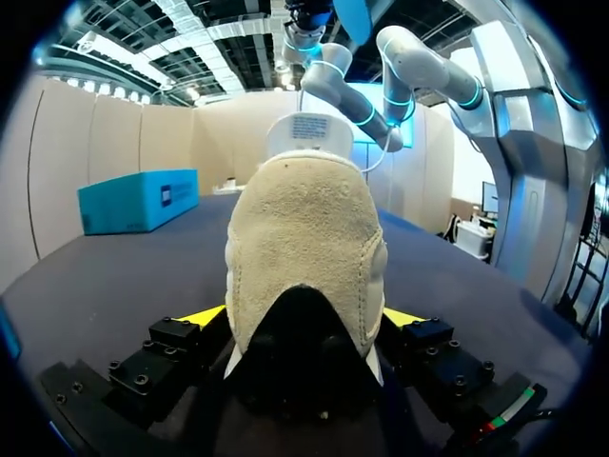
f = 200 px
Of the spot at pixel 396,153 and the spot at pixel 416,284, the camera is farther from the spot at pixel 396,153.
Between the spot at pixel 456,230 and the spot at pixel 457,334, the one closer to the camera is the spot at pixel 457,334.
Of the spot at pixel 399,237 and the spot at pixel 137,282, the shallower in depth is the spot at pixel 137,282.
